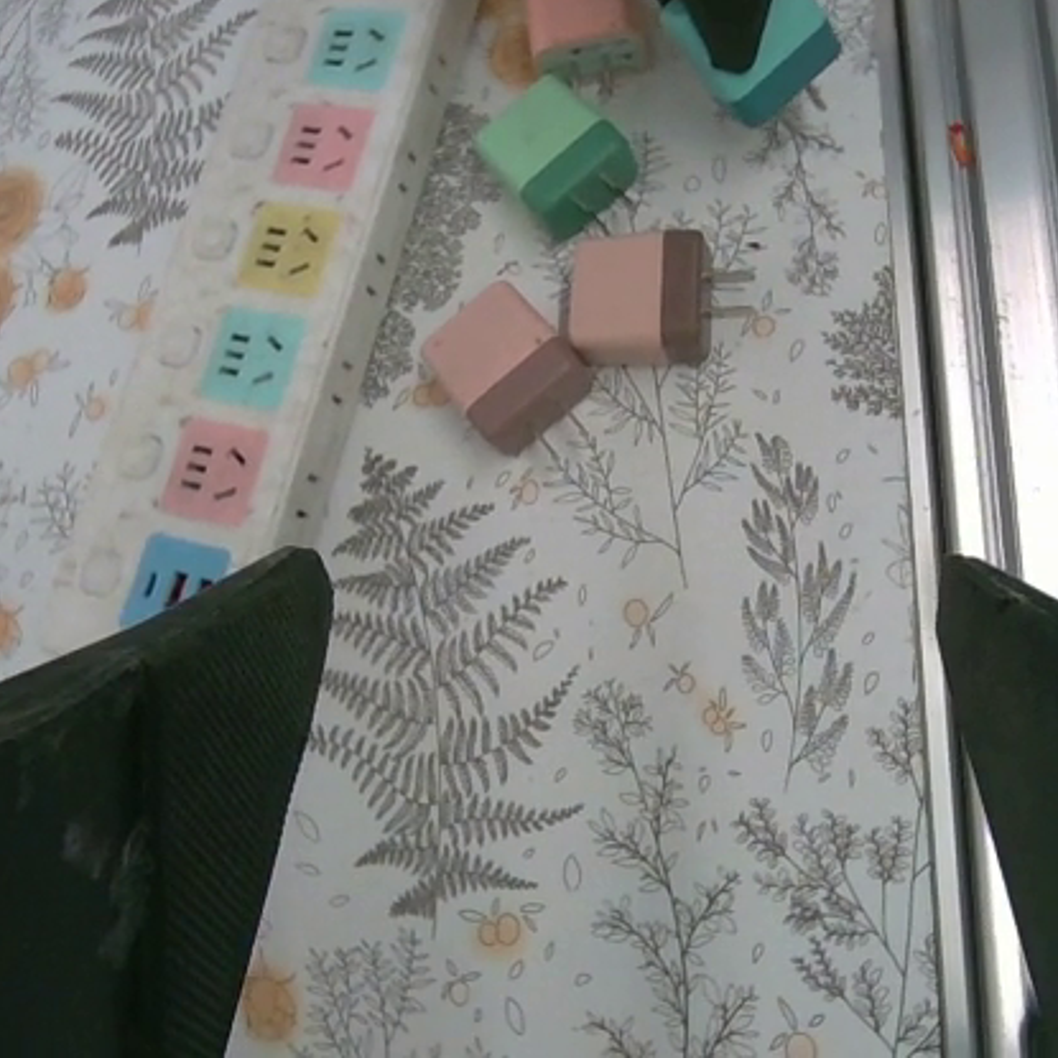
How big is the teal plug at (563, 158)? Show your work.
Real span: about 4.9 cm
Endpoints: (513, 103), (606, 205)
Apparent span = sqrt((606 - 513)^2 + (205 - 103)^2) = 138 px
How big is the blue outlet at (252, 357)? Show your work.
Real span: about 3.5 cm
Endpoints: (239, 405), (265, 312)
Apparent span = sqrt((265 - 239)^2 + (405 - 312)^2) = 97 px
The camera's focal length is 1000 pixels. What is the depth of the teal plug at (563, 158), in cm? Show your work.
Distance = focal length * real span / apparent span = 1000 * 4.9 / 138 = 35.5 cm
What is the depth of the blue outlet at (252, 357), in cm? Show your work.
Distance = focal length * real span / apparent span = 1000 * 3.5 / 97 = 36.1 cm
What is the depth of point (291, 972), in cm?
32.2
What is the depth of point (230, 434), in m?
0.34
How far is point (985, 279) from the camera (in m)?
0.34
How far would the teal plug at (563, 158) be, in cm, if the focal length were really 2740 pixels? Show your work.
Distance = focal length * real span / apparent span = 2740 * 4.9 / 138 = 97.3 cm
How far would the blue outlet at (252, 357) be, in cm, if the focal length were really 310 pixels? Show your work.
Distance = focal length * real span / apparent span = 310 * 3.5 / 97 = 11.2 cm
